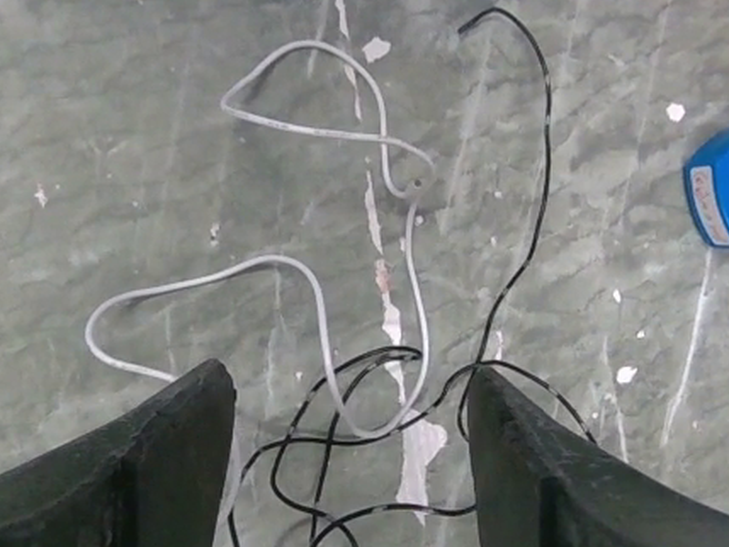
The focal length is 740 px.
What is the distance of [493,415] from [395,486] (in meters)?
0.13

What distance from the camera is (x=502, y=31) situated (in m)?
0.24

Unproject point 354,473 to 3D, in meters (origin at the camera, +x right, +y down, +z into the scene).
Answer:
(-0.003, 0.063, 0.232)

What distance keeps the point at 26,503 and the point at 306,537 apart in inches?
6.47

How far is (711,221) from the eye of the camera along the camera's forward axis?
0.25 m

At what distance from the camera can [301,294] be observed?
223 mm

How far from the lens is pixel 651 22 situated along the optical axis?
0.25m

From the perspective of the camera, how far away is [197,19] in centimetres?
20.9

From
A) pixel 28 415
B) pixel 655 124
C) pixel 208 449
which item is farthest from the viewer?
pixel 655 124

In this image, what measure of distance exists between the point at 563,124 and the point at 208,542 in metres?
0.18

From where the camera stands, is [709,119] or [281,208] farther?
[709,119]

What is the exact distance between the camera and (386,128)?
8.94 inches

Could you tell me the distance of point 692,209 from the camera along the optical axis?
26.0 cm

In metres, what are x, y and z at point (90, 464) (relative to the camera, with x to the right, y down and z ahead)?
(-0.034, 0.024, 0.090)

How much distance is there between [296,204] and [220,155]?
26 millimetres

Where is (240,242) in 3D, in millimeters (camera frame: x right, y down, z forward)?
(-36, -9, 217)

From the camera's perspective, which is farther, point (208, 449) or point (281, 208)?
point (281, 208)

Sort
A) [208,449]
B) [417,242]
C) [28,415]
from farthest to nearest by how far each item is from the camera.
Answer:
[417,242]
[28,415]
[208,449]

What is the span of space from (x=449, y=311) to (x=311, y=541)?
0.277ft

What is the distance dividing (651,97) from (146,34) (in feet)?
0.55

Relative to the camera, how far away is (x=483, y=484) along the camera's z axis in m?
0.12

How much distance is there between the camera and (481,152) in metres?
0.24

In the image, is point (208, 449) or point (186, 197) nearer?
point (208, 449)
